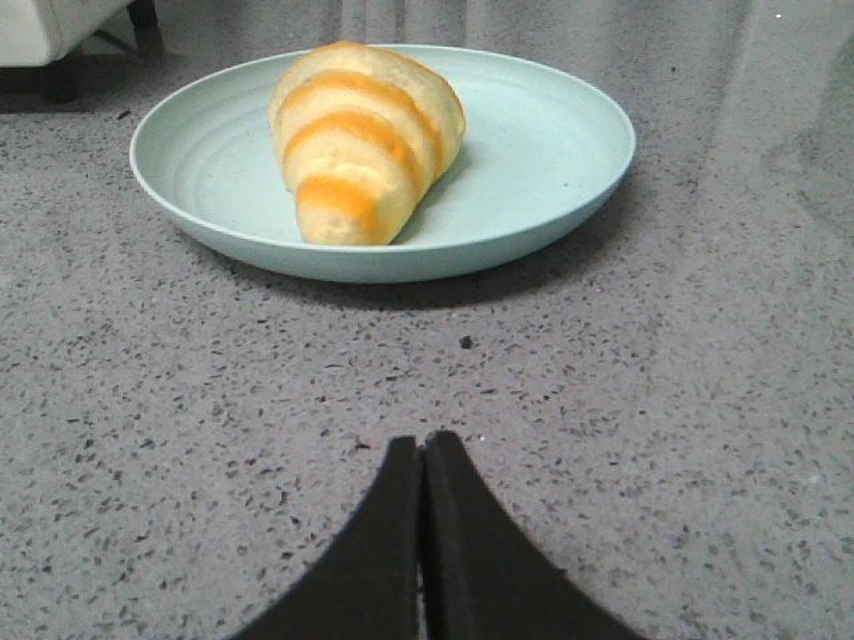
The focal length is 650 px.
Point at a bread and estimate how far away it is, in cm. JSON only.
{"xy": [366, 123], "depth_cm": 24.4}
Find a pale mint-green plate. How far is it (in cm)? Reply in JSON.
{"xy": [547, 152], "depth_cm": 30.6}
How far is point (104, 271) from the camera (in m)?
0.236
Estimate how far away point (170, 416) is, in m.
0.181
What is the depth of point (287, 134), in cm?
25.9
